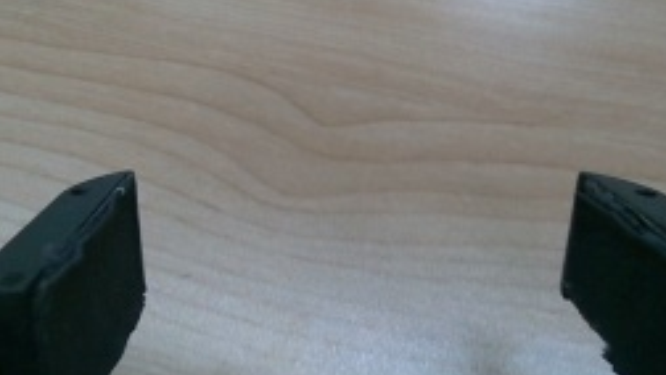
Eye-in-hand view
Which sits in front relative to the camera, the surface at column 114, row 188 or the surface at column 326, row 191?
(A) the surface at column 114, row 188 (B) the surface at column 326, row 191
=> (A)
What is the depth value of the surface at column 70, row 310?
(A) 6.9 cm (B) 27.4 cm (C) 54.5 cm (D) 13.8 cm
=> (A)
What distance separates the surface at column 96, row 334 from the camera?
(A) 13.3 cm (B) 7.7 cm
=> (B)
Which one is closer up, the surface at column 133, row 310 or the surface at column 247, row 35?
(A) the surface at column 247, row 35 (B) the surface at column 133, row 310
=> (B)
